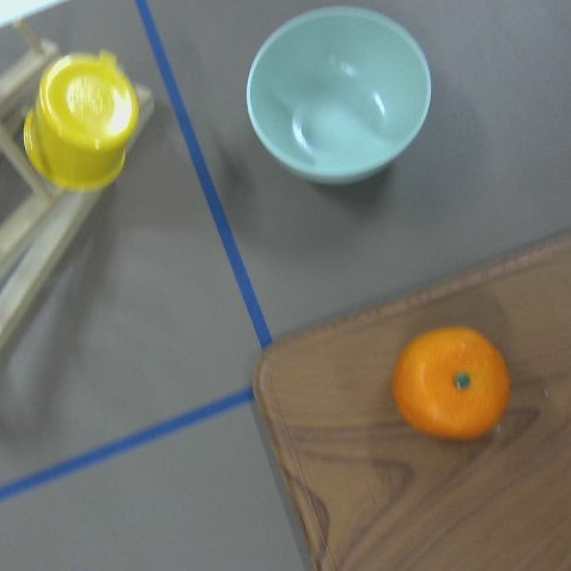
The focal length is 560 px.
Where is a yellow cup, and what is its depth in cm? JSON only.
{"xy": [86, 116], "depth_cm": 37.3}
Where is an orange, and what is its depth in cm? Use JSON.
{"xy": [453, 382], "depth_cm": 34.6}
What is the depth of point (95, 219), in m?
0.472
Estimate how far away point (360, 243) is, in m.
0.439
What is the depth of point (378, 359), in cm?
40.5
